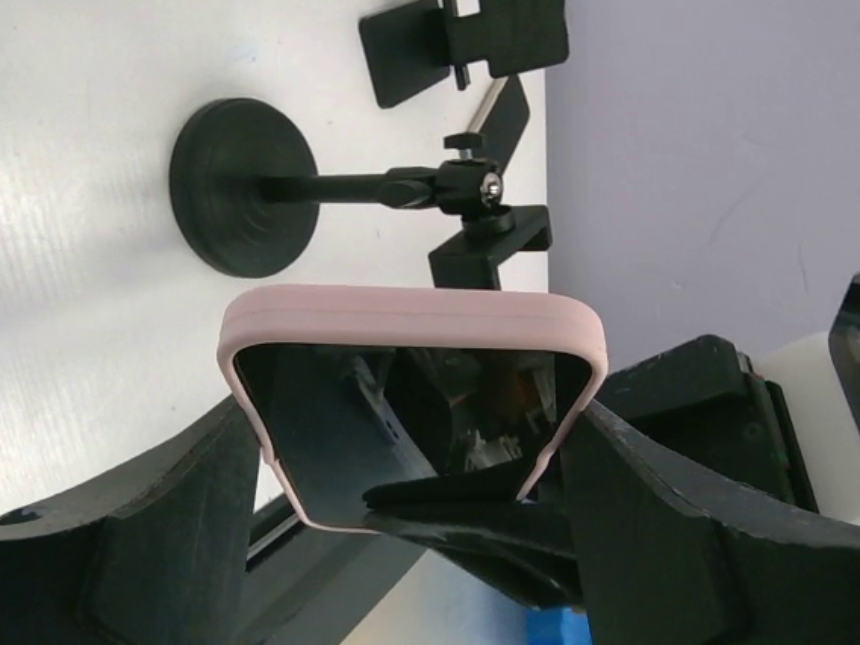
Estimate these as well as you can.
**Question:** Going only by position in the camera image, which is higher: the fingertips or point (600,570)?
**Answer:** The fingertips

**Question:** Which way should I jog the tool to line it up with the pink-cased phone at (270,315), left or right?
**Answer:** Left

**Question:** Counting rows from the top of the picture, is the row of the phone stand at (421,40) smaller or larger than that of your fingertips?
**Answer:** Smaller

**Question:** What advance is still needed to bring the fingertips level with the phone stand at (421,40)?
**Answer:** 43.6 centimetres

